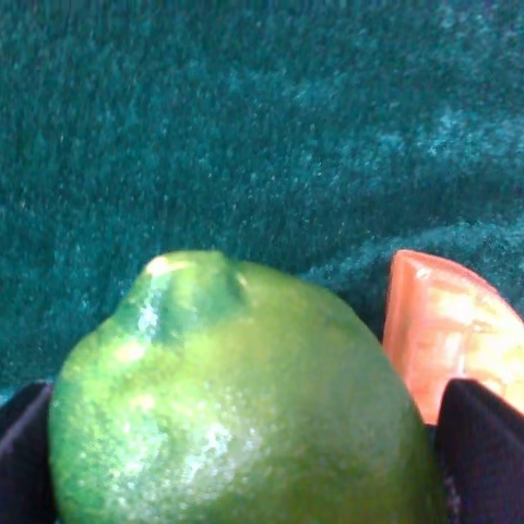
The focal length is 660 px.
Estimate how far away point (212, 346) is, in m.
0.091
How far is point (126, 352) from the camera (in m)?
0.096
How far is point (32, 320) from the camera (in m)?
0.296
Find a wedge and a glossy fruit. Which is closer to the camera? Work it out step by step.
Wedge: at (461, 344), depth ≈ 30.0 cm
Glossy fruit: at (237, 399), depth ≈ 8.8 cm
Comparison: 8.8 < 30.0
Answer: glossy fruit
